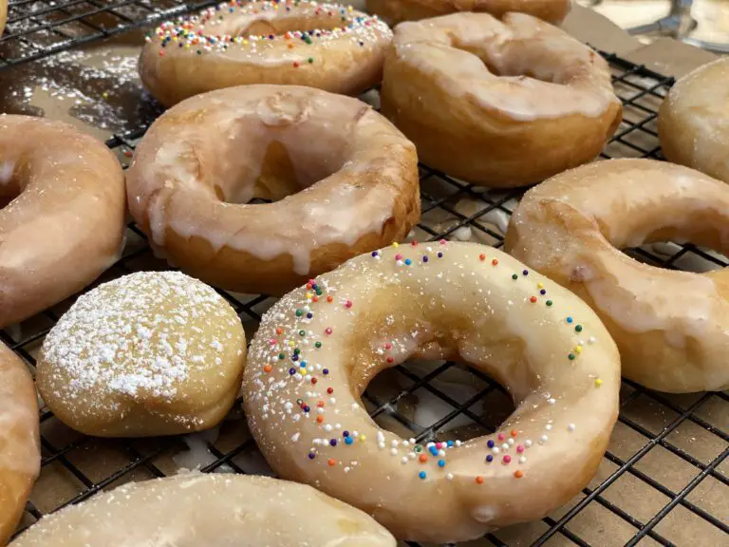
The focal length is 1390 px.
<question>Now determine: the point at (98, 122) or the powdered sugar doughnut at (434, 327), which is farther from the camera?</question>
<answer>point at (98, 122)</answer>
<question>Checking: how far is the point at (420, 136) from my camera right now? Report lengths in cm. Leave out the unit.</question>
<answer>44.0</answer>
<question>How far off is the point at (699, 260) from whoever took this picture? Report lengths in cm. Leave out the unit.</question>
<answer>41.6</answer>
<question>What's the distance to the point at (99, 71) from the camera position? Report lengths in cm. Leave out the unit.</question>
<answer>50.3</answer>
